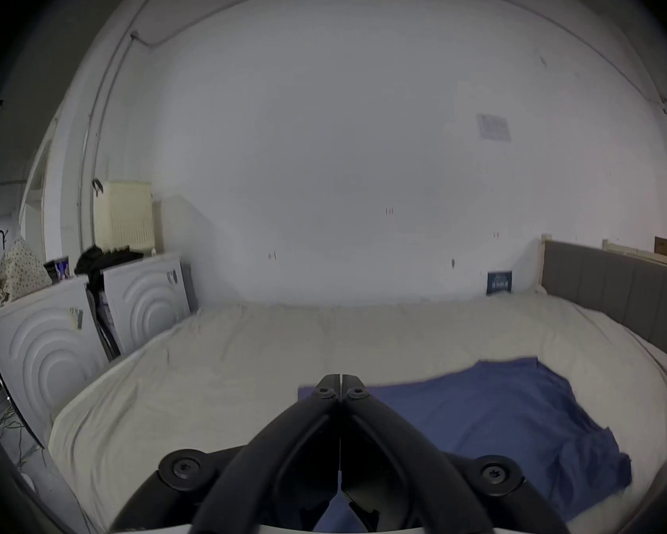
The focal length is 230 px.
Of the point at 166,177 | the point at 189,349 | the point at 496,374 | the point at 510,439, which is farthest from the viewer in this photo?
the point at 166,177

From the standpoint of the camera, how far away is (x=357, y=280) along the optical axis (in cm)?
101.3

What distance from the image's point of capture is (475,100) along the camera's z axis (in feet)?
2.611

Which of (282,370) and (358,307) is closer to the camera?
(282,370)

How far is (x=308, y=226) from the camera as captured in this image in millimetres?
988

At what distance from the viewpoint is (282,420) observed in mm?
65

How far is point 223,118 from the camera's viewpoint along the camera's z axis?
35.88 inches

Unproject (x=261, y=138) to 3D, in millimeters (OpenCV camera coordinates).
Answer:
(-342, -606, 926)

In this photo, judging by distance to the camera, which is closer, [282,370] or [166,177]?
[282,370]

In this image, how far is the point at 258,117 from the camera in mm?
906

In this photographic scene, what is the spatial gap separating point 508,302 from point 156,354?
1.495 m

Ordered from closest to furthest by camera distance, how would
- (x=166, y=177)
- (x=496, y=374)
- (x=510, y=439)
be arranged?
(x=510, y=439) → (x=496, y=374) → (x=166, y=177)

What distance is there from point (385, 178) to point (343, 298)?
57.7cm

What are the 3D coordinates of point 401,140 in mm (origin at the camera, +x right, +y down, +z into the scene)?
(300, -577, 885)

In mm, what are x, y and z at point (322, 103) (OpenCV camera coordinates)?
(-62, -769, 883)

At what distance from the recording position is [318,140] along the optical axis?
3.009 feet

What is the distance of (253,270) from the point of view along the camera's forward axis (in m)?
1.045

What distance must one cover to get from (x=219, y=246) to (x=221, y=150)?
1.596 feet

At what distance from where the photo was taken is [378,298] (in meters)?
1.019

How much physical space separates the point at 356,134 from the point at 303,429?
3.504 feet

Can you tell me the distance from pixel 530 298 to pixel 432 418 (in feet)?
2.895

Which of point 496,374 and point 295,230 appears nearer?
point 496,374

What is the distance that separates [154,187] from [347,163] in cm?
104.7
